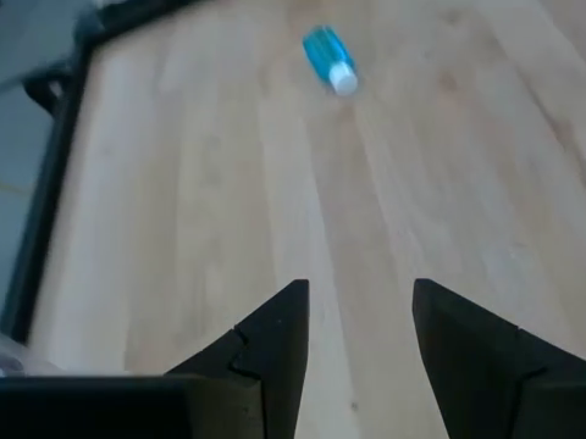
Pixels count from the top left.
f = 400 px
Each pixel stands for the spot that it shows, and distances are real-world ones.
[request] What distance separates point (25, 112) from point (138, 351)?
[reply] 2546 mm.
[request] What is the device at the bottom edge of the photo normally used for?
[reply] It is normally used for grasping and holding objects.
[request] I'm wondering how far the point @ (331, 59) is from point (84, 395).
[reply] 386 mm.
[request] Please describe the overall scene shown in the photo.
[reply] The photo shows a pale wooden surface seen from above, with a small blue container with a white end near the top. Two black gripper fingers are visible at the bottom, and a dark bar runs along the left side.
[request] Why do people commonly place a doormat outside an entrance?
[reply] A doormat allows people to wipe dirt and moisture from their shoes before entering.
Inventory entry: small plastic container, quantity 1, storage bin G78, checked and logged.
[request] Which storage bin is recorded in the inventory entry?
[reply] The recorded storage bin is G78.
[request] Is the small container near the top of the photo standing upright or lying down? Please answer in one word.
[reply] Lying
